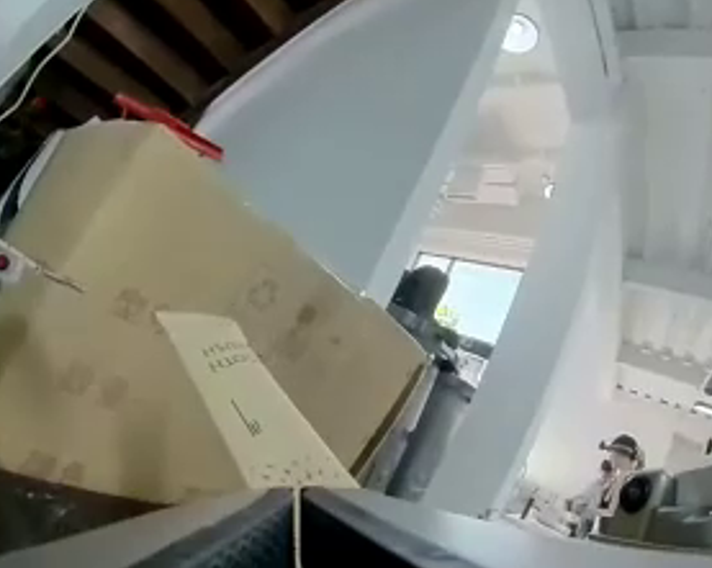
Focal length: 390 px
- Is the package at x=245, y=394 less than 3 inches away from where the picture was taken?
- no
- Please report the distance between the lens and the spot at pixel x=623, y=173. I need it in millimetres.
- That's 2015 millimetres.
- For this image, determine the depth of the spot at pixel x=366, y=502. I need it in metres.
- Depth: 0.094 metres.
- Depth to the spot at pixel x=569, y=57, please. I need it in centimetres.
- Roughly 147.3 centimetres from the viewpoint.
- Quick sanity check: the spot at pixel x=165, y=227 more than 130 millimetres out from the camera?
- yes
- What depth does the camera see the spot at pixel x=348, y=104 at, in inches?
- Roughly 48.2 inches from the viewpoint.
